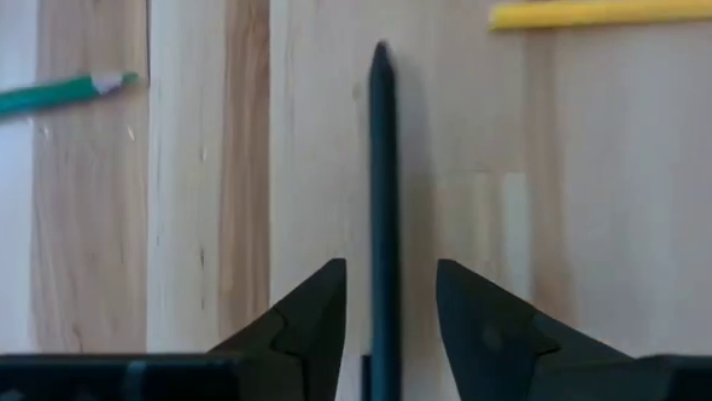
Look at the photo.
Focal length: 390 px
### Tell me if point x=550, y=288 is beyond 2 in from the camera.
yes

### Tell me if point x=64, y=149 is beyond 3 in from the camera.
yes

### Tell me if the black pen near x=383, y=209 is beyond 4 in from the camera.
yes

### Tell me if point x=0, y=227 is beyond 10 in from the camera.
no

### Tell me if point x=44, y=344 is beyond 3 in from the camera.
yes

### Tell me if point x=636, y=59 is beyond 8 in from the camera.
no

